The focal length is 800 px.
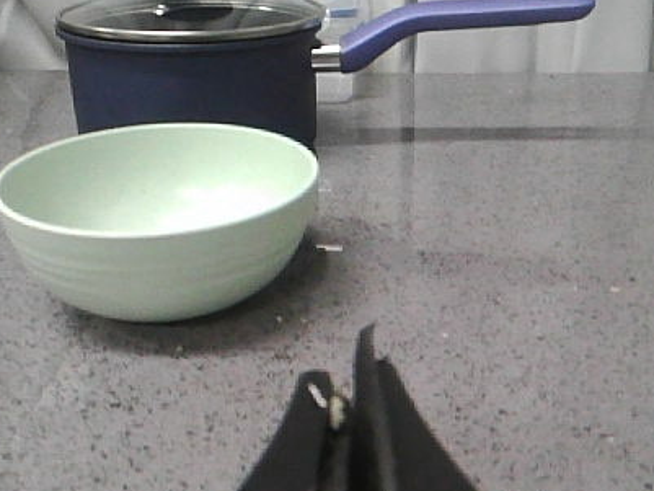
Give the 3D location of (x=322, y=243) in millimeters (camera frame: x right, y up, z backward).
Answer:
(-2, 1, -408)

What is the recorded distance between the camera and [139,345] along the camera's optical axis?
1.063 feet

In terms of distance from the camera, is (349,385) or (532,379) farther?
(532,379)

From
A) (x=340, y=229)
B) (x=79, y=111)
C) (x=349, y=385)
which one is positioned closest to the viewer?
(x=349, y=385)

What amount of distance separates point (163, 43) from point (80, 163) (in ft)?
0.327

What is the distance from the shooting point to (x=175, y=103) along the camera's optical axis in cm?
46.1

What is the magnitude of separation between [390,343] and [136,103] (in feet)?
0.762

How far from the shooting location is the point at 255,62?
46.2 centimetres

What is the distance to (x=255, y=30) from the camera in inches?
17.91

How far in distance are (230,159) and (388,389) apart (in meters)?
0.306

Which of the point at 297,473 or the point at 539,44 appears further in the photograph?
the point at 539,44

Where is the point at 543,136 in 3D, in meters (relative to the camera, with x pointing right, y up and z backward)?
(0.154, 0.078, -0.568)

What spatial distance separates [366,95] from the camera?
0.678m

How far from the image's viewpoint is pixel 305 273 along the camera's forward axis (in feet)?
1.240

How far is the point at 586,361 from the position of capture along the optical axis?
1.005 feet

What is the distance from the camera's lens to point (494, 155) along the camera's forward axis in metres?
0.528

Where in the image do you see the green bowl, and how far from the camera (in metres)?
(154, 217), 0.399 metres
